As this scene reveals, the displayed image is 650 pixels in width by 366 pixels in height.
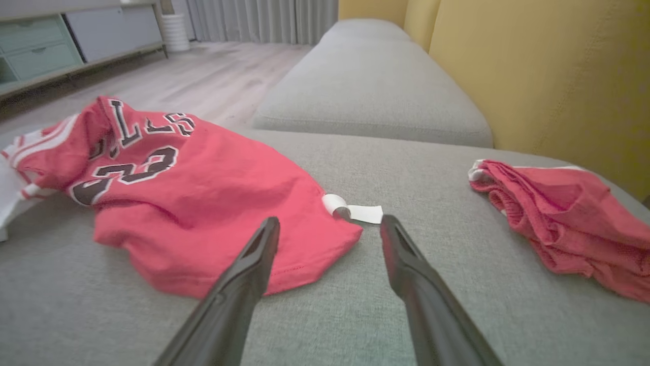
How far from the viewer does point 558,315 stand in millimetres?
172

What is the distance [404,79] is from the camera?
0.682 meters

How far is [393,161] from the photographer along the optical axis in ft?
1.065

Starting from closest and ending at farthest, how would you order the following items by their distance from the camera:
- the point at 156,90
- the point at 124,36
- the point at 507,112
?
the point at 507,112
the point at 156,90
the point at 124,36

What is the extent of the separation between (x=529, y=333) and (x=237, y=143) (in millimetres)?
307

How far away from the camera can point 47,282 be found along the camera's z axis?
0.182 metres

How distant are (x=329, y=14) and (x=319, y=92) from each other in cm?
321.1

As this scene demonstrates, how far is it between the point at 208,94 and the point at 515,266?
1929mm

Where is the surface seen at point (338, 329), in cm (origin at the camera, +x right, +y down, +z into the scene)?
(0.8, 8.2, 16.3)

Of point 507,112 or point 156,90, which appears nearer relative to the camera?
point 507,112

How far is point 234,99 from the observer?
1610 mm

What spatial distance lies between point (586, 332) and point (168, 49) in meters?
3.673

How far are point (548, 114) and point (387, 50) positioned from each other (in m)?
0.739

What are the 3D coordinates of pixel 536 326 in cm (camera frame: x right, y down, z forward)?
(14.6, 8.5, 16.7)

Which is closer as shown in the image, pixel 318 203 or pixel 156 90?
pixel 318 203

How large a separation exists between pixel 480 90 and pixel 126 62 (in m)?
3.213

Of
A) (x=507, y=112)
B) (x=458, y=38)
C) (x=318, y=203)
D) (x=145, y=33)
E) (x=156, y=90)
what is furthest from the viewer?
(x=145, y=33)

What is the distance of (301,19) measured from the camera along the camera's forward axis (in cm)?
311.4

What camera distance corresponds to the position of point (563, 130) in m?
0.434

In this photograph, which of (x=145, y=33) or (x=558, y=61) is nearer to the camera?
(x=558, y=61)

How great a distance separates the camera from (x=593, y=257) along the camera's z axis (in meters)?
0.178

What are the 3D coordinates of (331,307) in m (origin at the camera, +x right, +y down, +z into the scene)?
(0.004, 0.072, 0.173)

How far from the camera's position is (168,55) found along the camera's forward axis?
2.647 metres
